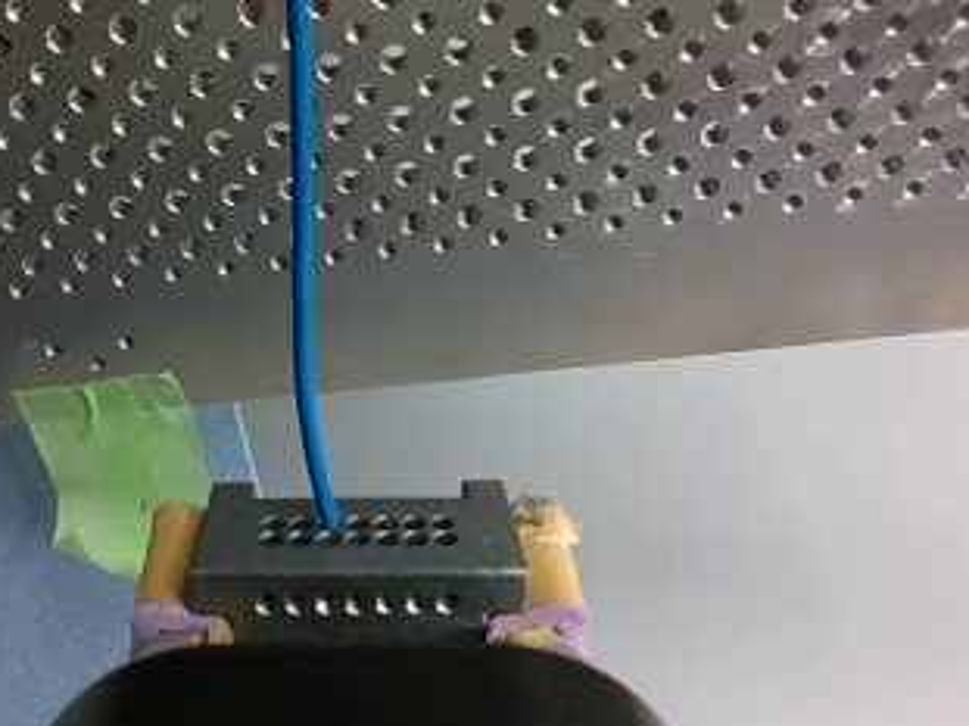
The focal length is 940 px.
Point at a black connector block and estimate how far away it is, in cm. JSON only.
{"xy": [347, 571], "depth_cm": 10.9}
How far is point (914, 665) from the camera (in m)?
0.58
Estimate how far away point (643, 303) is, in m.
0.35
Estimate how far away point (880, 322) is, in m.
0.36
